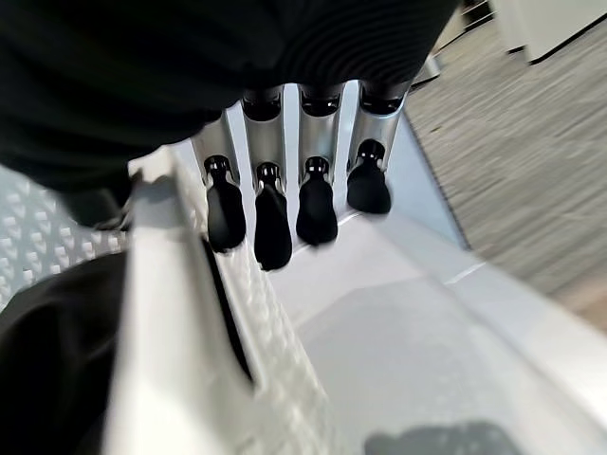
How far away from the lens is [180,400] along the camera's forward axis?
3.13 inches

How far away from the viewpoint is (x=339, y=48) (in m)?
0.06

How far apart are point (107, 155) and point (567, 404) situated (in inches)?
8.60

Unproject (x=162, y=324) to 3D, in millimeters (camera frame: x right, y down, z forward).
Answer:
(-35, 23, 84)

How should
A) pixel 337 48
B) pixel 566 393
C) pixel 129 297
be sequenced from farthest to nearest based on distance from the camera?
pixel 566 393 > pixel 129 297 > pixel 337 48

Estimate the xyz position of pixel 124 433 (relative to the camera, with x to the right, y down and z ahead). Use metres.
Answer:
(-0.041, 0.048, 0.075)

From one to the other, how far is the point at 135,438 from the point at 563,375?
203 millimetres

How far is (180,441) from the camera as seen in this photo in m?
0.07

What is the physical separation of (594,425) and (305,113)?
189 millimetres

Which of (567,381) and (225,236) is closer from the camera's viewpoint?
(225,236)

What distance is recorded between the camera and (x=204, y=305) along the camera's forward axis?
9.2 centimetres

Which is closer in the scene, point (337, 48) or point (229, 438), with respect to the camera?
point (337, 48)

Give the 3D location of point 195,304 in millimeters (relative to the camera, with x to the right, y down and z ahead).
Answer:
(-28, 19, 90)

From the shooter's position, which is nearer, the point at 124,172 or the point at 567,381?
the point at 124,172

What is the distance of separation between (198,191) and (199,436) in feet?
0.33

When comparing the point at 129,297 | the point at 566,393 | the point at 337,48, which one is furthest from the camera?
the point at 566,393

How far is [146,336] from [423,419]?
177 mm

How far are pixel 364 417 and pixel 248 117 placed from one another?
19.9 cm

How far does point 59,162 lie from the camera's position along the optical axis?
62 millimetres

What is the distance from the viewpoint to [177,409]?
0.08 meters

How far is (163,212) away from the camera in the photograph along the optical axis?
8.6 centimetres

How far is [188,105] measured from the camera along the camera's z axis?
0.213 ft

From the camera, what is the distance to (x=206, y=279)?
0.316 ft
